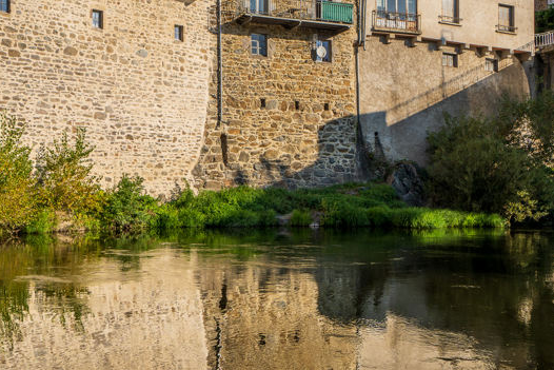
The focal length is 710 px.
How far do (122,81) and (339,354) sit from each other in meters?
23.5

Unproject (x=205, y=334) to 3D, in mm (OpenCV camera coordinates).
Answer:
(-792, 1723, 8538)

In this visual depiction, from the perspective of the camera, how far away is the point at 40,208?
25.1 metres

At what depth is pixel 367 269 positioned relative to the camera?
48.0 feet

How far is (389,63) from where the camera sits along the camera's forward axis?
113ft

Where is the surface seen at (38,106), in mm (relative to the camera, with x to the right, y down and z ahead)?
(-8576, -2898, 27175)

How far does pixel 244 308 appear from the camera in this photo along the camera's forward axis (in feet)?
33.4

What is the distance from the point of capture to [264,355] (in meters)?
7.42

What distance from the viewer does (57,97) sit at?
27.6m

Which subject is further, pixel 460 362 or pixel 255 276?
pixel 255 276

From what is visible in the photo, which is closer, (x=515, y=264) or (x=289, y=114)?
(x=515, y=264)

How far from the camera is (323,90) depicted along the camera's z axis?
109 feet

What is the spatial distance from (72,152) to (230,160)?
7.45 meters

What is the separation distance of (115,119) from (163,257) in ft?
43.1

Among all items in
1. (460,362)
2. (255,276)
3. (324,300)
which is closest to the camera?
(460,362)

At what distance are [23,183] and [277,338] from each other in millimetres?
17610

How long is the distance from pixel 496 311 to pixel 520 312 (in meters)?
0.33

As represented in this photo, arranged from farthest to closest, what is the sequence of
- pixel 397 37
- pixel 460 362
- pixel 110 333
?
pixel 397 37, pixel 110 333, pixel 460 362

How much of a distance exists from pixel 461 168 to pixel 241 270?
619 inches

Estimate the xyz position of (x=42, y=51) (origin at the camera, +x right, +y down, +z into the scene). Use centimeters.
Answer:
(-851, -498, 2729)

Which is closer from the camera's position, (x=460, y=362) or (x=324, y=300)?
(x=460, y=362)

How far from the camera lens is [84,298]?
11.2 meters

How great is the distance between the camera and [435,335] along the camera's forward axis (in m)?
8.19
